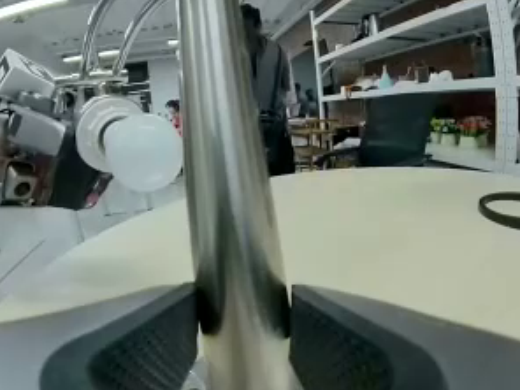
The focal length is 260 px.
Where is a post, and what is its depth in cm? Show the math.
Position in the image: (236, 250)
Edge pixels: (188, 209), (270, 198)
Size in pixels = sqrt((270 - 188)**2 + (209 - 198)**2) = 83 px
Real size ~ 3.2 cm
Depth = focal length * real size / size in pixels = 260 * 3.2 / 83 = 10.0 cm
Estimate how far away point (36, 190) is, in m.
0.226
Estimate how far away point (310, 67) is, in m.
3.535
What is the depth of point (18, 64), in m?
0.203
